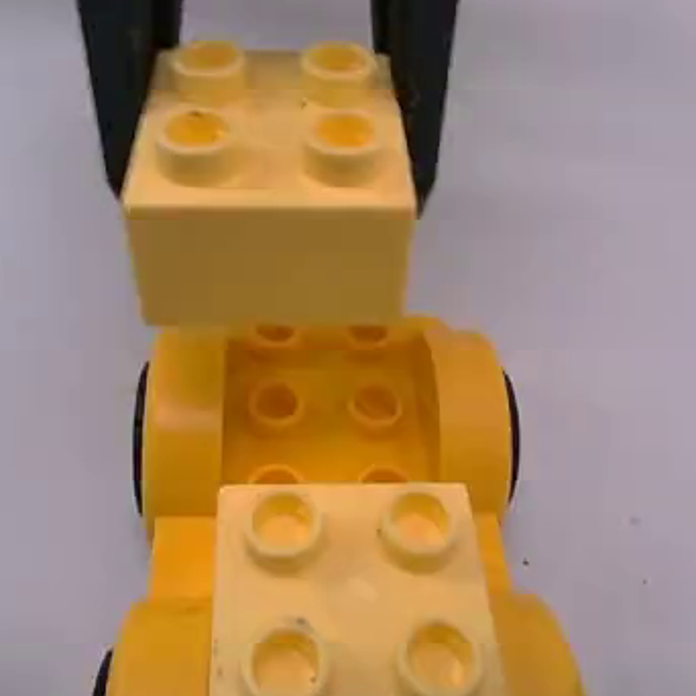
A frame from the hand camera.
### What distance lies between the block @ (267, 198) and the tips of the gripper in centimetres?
4.7

